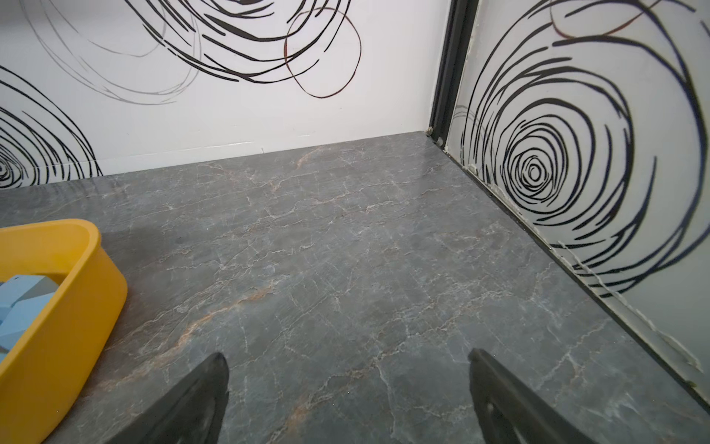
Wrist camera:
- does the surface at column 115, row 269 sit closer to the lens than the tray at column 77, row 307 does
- no
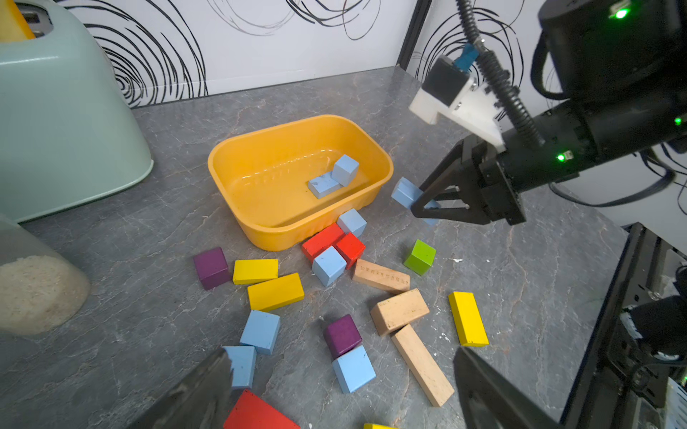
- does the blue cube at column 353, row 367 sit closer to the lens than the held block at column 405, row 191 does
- yes
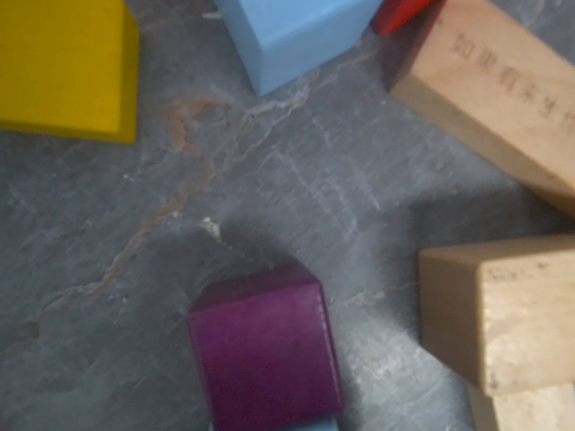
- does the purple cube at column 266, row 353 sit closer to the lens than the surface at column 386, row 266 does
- yes
